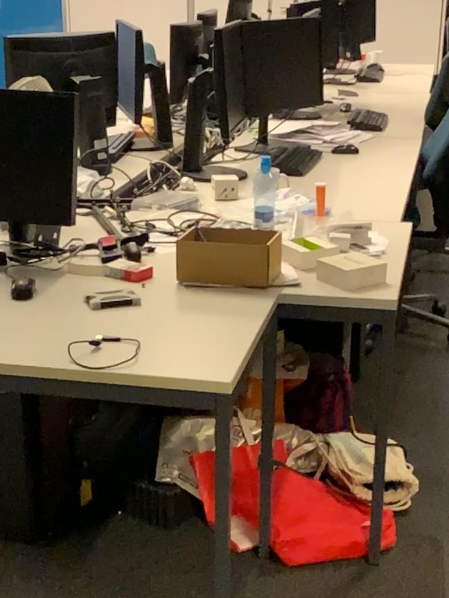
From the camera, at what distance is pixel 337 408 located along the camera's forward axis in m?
2.98

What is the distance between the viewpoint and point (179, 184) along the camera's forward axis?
12.5 ft

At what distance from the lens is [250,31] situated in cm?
443

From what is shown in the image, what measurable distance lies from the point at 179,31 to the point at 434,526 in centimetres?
186

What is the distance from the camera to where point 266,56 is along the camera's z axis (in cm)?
446

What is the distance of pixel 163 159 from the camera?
4104 millimetres

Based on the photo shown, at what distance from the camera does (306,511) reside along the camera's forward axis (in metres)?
2.93

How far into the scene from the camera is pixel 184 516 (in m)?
3.01

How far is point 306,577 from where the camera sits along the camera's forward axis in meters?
2.75

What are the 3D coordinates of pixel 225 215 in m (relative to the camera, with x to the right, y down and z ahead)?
(0.00, -0.26, 3.37)

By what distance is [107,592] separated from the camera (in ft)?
8.74

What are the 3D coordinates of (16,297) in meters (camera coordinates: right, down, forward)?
(-0.50, 0.00, 2.57)

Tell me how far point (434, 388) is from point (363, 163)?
935 mm

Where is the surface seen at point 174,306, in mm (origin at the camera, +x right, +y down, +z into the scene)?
(-117, 19, 2523)
